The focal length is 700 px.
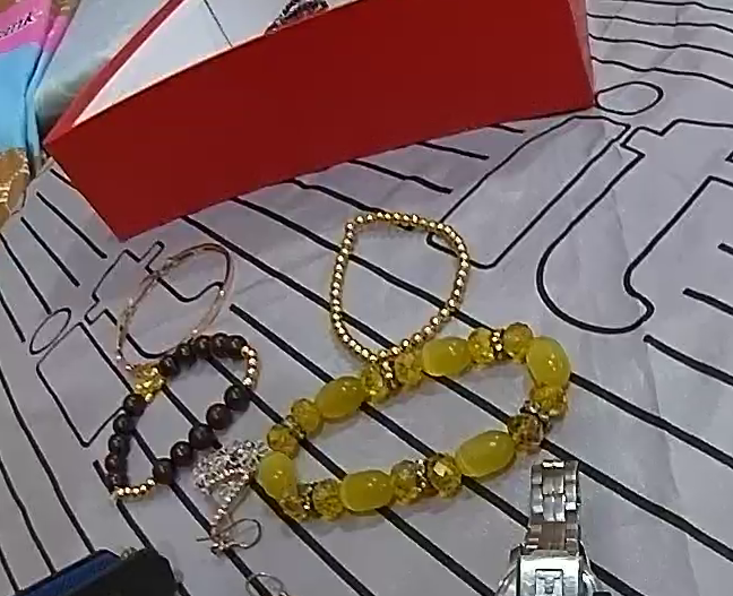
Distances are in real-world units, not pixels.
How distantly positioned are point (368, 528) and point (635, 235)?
4.33 inches

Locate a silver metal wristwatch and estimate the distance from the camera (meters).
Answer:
[551, 594], 0.105 meters

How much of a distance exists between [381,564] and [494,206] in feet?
0.390

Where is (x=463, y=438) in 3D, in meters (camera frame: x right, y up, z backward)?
(0.024, -0.035, -0.172)

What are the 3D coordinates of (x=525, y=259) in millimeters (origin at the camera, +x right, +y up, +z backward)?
(46, 12, -203)

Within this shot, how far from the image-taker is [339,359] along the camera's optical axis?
0.209 metres

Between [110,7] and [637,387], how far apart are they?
0.653 metres

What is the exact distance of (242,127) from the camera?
274 millimetres

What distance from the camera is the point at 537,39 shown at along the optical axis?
22.5 centimetres

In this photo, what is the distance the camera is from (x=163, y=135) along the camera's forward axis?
0.921ft

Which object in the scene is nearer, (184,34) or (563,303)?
(563,303)

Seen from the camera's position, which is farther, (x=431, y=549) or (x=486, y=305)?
(x=486, y=305)

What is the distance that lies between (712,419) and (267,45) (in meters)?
0.193

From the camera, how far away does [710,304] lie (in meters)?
0.164

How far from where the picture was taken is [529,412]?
163 millimetres

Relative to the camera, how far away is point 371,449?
0.183m

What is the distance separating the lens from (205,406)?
0.225 m
